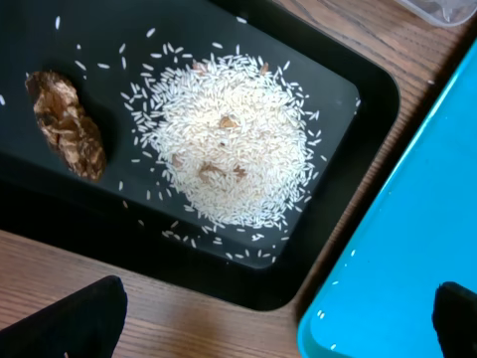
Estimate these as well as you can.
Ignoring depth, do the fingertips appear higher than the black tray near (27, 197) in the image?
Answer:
No.
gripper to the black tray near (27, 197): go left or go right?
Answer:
I'd say left.
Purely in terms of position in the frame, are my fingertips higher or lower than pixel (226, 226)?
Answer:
The fingertips are lower in the frame.
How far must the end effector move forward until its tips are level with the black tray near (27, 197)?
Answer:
Estimated 0.118 metres.
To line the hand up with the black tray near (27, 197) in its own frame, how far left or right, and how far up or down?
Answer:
The gripper should go 0.172 metres to the left and 0.034 metres down.
